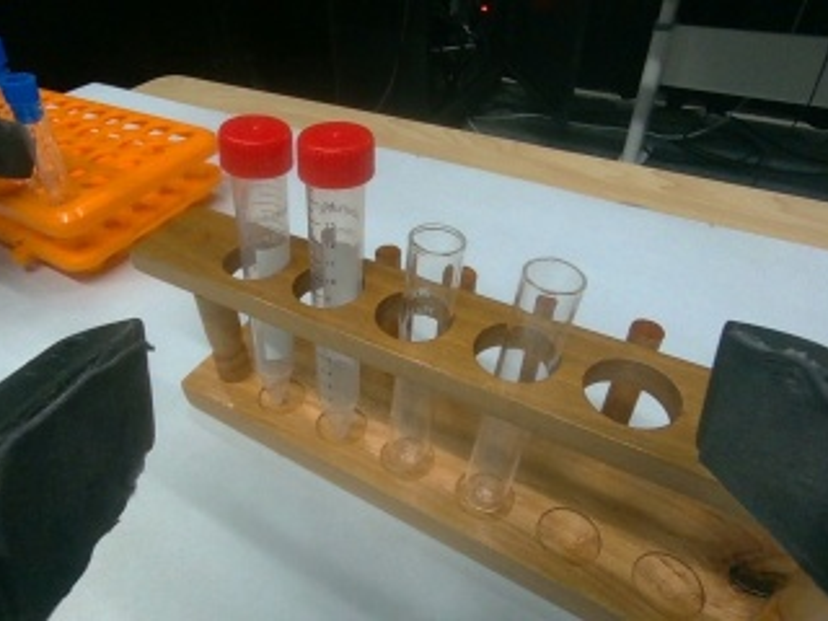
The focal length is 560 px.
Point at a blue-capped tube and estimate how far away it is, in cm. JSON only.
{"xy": [19, 84], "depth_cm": 26.4}
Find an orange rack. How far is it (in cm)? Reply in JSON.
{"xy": [141, 172], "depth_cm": 32.8}
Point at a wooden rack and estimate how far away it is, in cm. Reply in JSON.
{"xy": [624, 536], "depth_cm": 18.1}
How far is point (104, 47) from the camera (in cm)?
136.1
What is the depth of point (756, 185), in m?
1.526
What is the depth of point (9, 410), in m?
0.061
